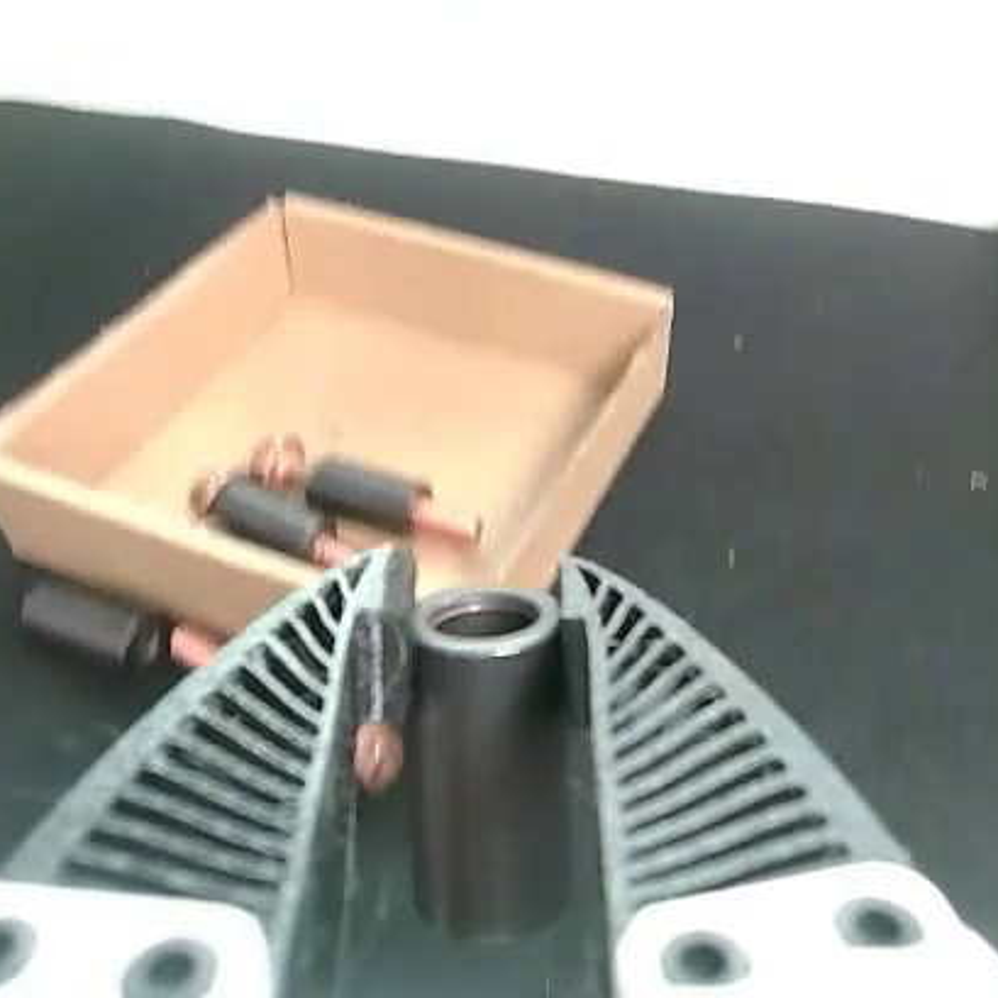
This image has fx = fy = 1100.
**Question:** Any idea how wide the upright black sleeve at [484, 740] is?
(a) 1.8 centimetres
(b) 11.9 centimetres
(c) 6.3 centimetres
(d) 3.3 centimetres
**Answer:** a

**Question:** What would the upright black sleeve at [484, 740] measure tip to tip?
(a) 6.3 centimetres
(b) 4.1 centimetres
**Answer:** b

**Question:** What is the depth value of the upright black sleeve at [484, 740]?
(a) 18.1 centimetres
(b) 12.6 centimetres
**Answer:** b

